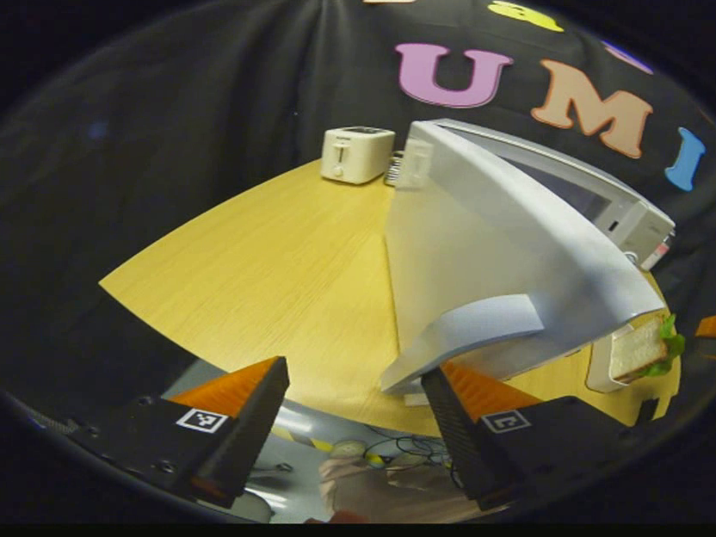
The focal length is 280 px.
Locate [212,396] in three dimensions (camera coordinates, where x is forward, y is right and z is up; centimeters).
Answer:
(9.4, -6.2, -6.3)

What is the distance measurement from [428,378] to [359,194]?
50.3 cm

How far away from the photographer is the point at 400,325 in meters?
0.282

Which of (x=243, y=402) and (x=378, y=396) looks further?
(x=378, y=396)

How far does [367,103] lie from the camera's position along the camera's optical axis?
2.171 feet

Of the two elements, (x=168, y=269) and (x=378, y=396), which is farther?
(x=168, y=269)

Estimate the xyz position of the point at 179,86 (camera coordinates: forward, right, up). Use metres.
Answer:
(0.366, -0.385, 0.443)

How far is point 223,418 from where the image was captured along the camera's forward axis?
0.238 feet

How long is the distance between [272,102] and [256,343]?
2.395ft

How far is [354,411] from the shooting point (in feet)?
0.724

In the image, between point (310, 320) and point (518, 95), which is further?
point (518, 95)

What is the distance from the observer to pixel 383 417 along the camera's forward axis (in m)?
0.218

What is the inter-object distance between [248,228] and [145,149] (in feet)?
1.114

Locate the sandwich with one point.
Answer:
(642,348)

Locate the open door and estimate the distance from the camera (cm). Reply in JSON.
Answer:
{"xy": [495, 243], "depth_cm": 12.7}

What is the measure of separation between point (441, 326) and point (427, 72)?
765mm

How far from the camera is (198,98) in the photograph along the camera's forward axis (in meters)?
0.430

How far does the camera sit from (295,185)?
1.883 feet

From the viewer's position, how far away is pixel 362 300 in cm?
33.3

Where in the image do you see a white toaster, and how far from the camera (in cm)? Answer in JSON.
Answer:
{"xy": [357, 153], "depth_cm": 56.0}
